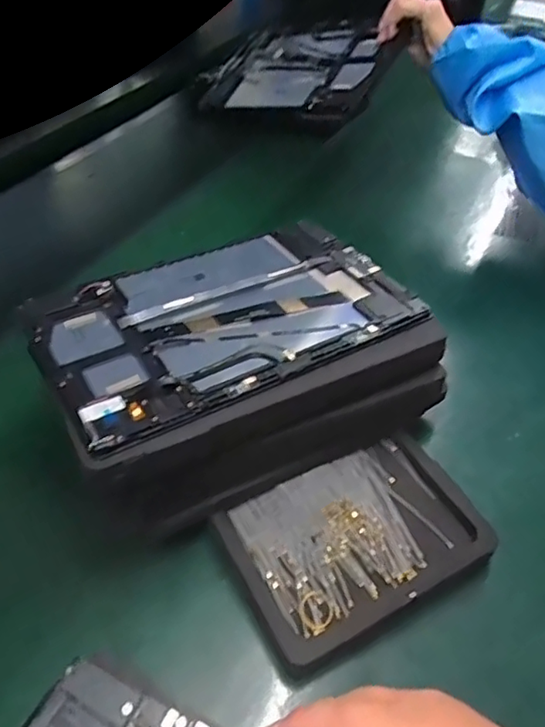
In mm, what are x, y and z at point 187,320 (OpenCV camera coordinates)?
(-56, -28, 380)

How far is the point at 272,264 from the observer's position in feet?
1.42

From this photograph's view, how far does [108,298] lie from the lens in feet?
1.29

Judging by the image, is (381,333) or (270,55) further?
(270,55)

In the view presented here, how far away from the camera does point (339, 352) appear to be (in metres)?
0.36

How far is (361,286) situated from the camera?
41.6 centimetres

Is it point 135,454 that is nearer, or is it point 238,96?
point 135,454

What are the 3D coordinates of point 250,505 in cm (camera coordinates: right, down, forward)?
(-1.4, 9.2, 37.5)

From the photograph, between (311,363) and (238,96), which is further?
(238,96)

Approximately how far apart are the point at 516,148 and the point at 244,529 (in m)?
0.47

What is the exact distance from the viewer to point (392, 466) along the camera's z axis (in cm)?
40.5

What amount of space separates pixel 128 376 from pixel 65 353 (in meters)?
0.05

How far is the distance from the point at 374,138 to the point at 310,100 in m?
0.20

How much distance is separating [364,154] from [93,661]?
72.7cm

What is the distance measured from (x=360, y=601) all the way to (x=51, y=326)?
256 mm

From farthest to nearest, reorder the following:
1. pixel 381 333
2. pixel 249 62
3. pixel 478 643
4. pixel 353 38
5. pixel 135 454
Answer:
pixel 249 62 > pixel 353 38 > pixel 381 333 > pixel 478 643 > pixel 135 454

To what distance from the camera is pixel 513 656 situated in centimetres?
33.3

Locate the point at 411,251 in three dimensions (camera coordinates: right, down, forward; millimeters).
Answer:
(204, -164, 849)

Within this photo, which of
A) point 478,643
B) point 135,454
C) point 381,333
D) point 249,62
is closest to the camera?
point 135,454

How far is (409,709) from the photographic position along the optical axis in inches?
8.94

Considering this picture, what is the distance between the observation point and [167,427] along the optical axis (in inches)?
12.25

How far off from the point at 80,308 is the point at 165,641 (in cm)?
21.4

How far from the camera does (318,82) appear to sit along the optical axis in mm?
651
